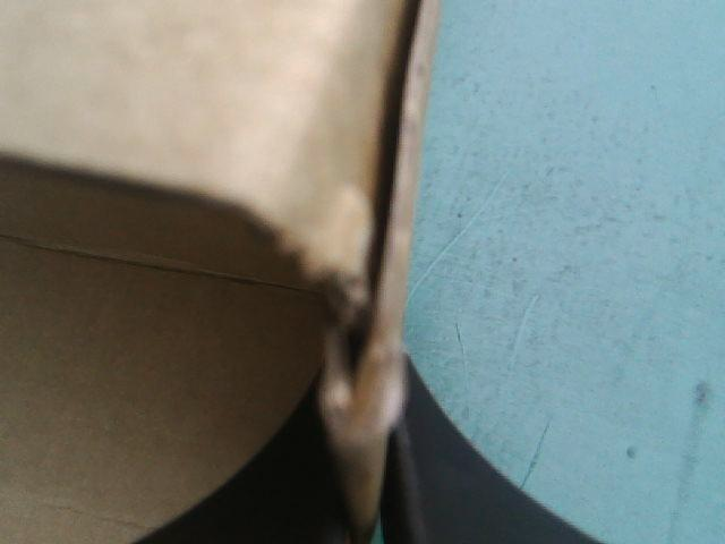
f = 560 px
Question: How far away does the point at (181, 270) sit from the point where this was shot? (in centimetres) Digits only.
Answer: 23.2

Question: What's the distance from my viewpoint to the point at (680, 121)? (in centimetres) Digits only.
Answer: 26.7

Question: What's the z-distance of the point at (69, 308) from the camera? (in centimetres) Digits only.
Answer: 23.0

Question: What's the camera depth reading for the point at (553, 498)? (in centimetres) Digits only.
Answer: 21.2

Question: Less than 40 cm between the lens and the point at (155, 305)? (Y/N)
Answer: Y

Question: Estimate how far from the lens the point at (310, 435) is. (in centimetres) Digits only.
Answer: 8.5

